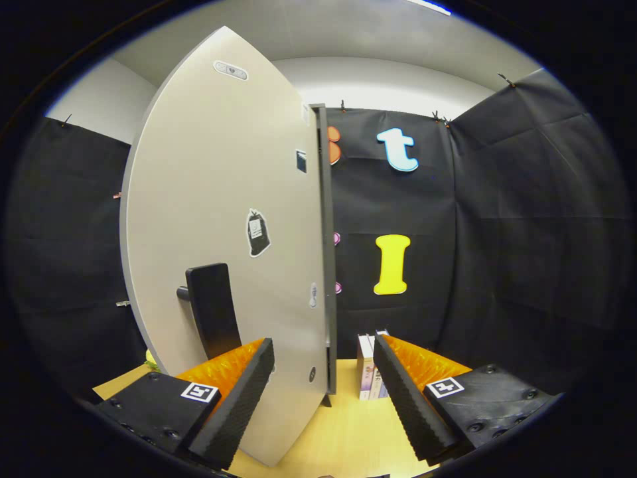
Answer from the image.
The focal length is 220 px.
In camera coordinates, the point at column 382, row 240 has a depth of 91.6 cm.
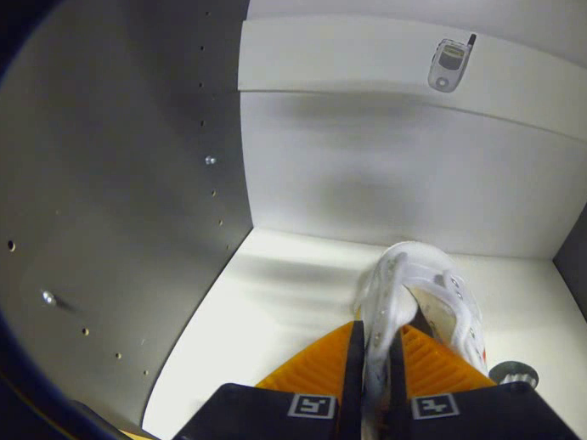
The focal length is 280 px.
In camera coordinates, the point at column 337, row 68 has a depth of 17.5 cm.
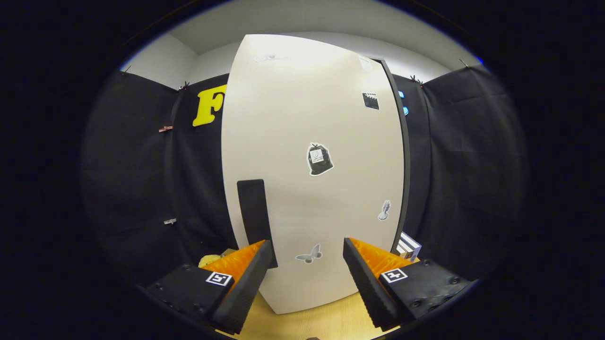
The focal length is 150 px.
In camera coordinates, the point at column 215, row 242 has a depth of 72.7 cm.
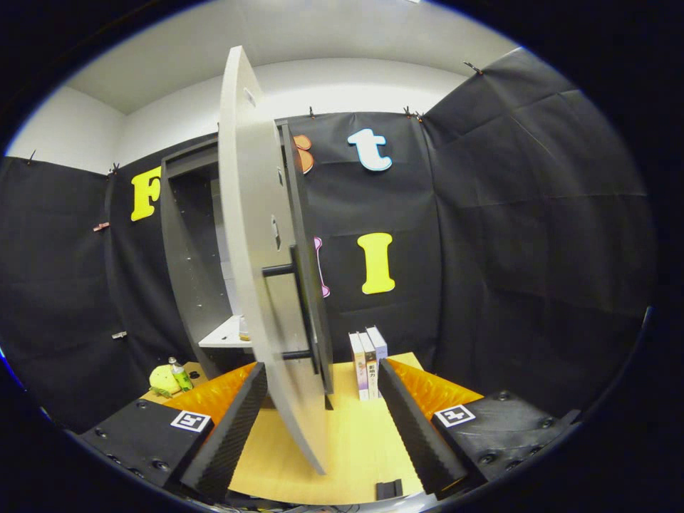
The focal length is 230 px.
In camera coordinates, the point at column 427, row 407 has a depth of 8.2 cm.
